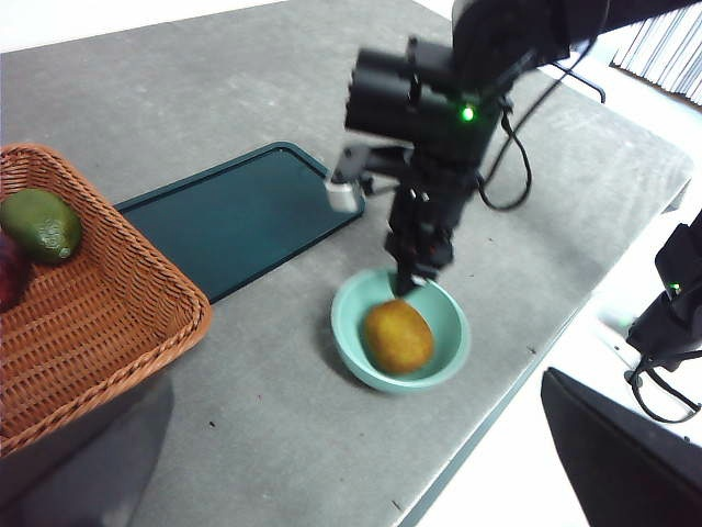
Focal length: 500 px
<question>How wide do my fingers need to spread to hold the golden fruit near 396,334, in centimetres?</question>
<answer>6.0cm</answer>
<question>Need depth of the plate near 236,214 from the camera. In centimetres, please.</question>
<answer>56.0cm</answer>
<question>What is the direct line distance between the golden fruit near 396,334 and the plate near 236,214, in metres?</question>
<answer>0.240m</answer>
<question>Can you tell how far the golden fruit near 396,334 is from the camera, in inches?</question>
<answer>17.3in</answer>
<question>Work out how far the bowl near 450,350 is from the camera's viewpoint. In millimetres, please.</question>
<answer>444mm</answer>
